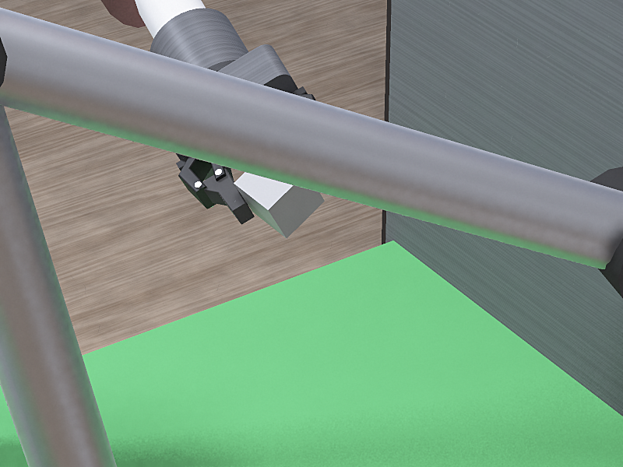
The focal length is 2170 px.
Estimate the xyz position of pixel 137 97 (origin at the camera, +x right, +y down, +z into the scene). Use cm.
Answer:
(-9.1, -7.1, 112.7)

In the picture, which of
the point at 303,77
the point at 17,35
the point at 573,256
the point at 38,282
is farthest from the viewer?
the point at 303,77

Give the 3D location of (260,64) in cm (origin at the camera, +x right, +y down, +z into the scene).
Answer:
(-3.2, -10.7, 137.0)

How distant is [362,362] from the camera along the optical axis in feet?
5.928

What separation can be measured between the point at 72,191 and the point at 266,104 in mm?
2447

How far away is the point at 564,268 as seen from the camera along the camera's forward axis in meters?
1.751

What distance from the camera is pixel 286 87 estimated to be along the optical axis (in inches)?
53.97

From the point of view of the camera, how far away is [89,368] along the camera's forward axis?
1799 millimetres

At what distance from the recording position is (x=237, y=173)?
363.2 centimetres

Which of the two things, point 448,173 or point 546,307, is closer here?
point 448,173

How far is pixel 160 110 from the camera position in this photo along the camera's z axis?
1135 millimetres

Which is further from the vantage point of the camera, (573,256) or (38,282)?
(573,256)

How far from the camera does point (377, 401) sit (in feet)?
5.779

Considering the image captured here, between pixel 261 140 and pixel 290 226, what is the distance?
0.184 metres

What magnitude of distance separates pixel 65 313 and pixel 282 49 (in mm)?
2836

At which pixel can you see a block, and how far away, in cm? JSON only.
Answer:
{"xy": [278, 201], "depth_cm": 132.0}

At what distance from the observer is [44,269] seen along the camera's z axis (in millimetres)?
1175

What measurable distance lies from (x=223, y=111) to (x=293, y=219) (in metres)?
0.199
